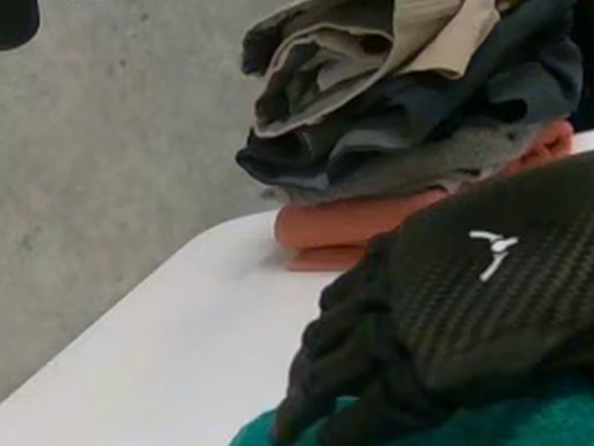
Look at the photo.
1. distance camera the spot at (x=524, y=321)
27.6 cm
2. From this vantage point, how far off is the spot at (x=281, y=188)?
70.4 cm
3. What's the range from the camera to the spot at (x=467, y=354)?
27.9 cm
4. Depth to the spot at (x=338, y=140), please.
63.5 cm
